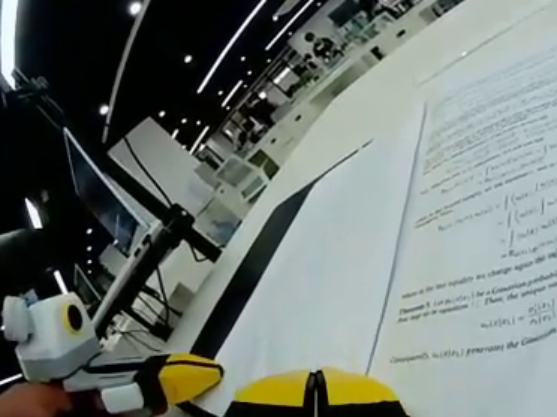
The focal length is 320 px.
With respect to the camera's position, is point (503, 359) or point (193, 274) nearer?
point (503, 359)

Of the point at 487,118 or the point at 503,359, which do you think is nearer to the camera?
the point at 503,359

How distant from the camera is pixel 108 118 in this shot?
3.826 metres

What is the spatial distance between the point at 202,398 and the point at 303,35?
617.8 cm

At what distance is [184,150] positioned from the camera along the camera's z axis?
4819 mm

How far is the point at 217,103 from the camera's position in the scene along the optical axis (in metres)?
5.565

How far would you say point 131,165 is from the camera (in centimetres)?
439.7

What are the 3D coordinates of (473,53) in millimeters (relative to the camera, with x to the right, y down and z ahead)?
(222, -191, 289)

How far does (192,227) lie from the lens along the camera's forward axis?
2.193 feet

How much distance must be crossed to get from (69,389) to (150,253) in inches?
12.65

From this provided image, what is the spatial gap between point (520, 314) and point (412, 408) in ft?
0.145

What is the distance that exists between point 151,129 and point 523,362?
5404mm

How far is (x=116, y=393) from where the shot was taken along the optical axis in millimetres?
180

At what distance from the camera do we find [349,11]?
4561mm

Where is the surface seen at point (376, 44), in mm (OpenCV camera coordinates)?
(694, -1247, 2058)

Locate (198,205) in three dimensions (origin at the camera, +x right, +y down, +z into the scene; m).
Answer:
(-1.154, -0.055, 4.470)

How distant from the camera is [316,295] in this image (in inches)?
7.34

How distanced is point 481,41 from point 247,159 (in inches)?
123.41

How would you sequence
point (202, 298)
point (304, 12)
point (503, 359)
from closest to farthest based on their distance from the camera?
point (503, 359) < point (202, 298) < point (304, 12)

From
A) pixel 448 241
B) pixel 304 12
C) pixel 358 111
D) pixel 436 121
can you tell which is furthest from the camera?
pixel 304 12

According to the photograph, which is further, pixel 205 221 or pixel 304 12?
pixel 304 12

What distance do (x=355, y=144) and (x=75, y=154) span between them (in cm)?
48.7

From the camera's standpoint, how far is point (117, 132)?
4577 mm
